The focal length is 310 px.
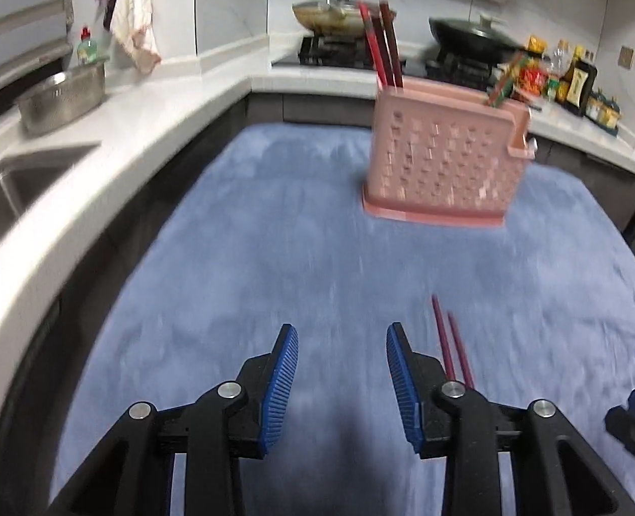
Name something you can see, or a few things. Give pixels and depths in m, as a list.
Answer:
- blue cloth (265,245): 0.312 m
- pink holder (446,165): 0.293 m

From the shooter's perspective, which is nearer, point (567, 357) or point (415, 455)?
point (415, 455)

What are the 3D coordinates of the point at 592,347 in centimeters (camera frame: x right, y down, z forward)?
(28.1, 9.7, 21.5)

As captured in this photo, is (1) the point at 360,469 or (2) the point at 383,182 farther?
(2) the point at 383,182

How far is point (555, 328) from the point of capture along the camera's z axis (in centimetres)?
23.7

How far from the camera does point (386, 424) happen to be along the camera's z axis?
19.2 centimetres

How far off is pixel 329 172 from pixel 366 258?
0.16 meters

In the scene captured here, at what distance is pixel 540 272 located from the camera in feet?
0.95

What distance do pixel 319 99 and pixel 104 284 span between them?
0.59m

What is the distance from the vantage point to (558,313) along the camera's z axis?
0.818 feet

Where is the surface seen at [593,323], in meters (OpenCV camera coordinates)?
(0.302, 0.077, 0.235)

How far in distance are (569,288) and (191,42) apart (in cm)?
88.2

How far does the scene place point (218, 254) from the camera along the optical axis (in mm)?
303

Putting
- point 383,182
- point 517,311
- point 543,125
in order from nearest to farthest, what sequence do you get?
1. point 517,311
2. point 383,182
3. point 543,125

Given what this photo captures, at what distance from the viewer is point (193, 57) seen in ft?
1.97

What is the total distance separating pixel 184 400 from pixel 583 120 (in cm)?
133.7

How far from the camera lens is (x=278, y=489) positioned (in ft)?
0.52

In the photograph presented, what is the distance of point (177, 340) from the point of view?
235 millimetres
